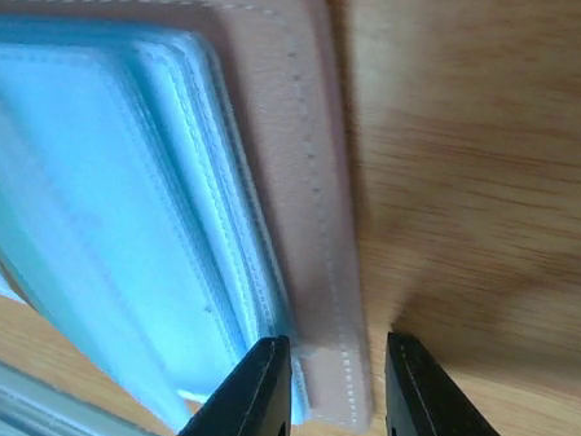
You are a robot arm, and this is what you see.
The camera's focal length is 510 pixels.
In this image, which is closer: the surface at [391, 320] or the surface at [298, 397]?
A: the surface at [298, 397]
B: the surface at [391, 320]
B
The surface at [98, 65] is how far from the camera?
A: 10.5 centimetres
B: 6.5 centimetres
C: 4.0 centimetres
B
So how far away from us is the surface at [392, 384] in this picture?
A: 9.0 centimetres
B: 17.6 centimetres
A
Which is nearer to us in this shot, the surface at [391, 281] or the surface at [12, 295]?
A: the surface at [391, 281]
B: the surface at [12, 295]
A
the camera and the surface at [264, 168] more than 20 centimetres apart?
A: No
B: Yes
A
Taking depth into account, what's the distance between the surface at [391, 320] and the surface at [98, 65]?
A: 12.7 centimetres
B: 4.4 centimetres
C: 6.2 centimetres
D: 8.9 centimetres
C
